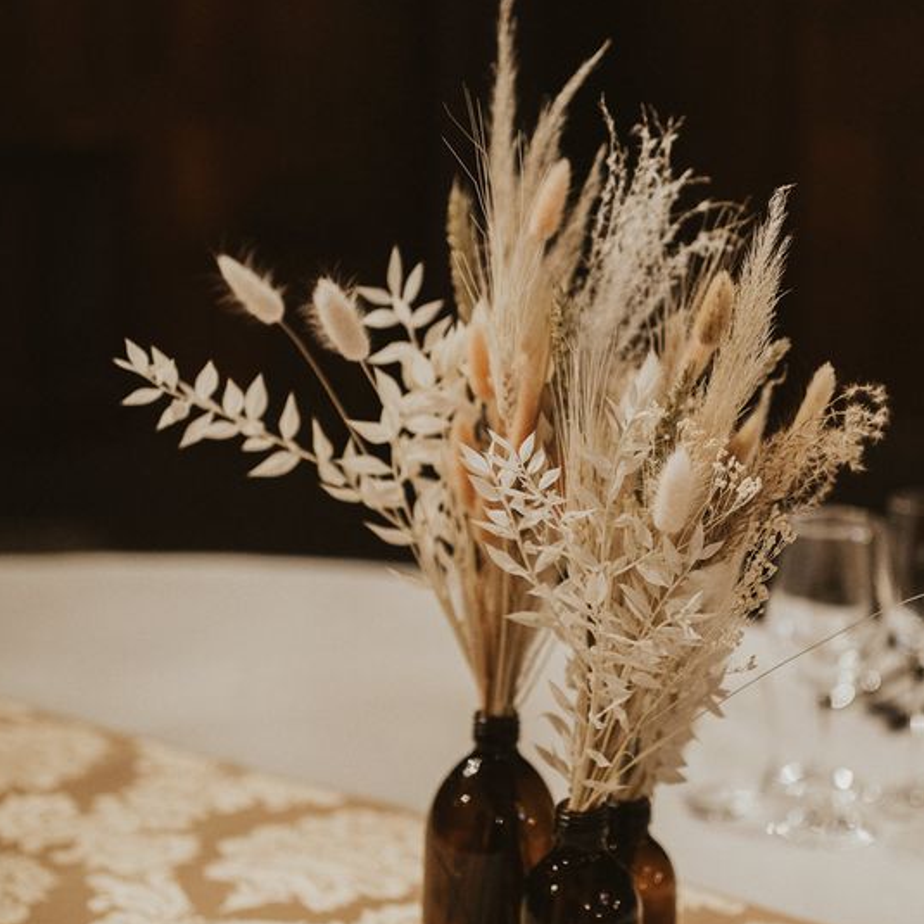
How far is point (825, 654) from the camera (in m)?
1.188
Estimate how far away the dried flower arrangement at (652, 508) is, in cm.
75.4
